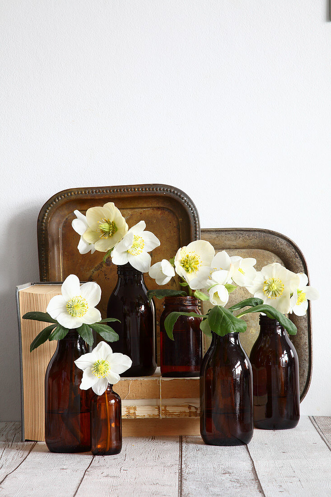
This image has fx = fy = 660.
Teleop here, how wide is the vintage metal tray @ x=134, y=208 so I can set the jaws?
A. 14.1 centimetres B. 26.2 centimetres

B.

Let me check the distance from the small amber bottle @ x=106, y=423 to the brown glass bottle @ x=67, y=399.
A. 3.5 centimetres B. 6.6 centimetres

B.

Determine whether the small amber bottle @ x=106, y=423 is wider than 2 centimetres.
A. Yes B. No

A.

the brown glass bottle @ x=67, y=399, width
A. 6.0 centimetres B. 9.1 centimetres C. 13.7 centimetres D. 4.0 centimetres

A.

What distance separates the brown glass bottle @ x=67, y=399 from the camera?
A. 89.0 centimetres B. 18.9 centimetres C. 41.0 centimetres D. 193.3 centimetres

A.

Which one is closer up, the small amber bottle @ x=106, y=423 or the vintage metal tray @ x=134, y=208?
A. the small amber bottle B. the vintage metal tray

A.

